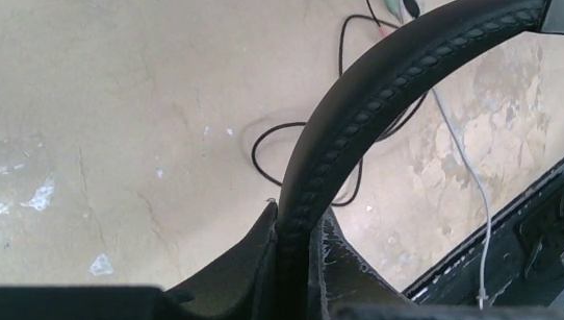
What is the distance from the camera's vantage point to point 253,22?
43.6 cm

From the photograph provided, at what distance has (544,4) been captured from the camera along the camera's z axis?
0.312ft

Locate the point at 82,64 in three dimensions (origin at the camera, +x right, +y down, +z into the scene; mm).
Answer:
(-162, -79, 378)

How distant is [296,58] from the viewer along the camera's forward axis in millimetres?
449

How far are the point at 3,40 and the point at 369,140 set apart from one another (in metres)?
0.357

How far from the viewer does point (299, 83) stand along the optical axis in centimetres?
44.9

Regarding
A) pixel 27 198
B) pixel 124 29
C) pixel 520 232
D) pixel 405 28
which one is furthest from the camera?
pixel 520 232

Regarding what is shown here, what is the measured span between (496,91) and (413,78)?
1.715 feet

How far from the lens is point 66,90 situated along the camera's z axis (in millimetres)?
372

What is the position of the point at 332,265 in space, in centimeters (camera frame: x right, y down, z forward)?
(1.0, 2.1, 9.1)

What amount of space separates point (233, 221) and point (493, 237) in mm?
319

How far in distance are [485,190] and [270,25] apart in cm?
32.5

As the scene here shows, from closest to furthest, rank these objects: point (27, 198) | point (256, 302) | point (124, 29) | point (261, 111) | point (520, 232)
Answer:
point (256, 302) → point (27, 198) → point (124, 29) → point (261, 111) → point (520, 232)

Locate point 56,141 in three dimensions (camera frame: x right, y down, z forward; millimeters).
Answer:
(-175, -15, 368)

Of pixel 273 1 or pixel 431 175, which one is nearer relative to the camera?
pixel 273 1

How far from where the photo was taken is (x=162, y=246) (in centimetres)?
39.1

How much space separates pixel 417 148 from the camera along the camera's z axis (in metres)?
0.497

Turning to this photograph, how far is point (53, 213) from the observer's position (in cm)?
36.4

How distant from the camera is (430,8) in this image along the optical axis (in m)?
0.521

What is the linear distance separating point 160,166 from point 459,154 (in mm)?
339

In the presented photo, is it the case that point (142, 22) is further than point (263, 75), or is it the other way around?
point (263, 75)

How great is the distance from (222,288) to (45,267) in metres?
0.331
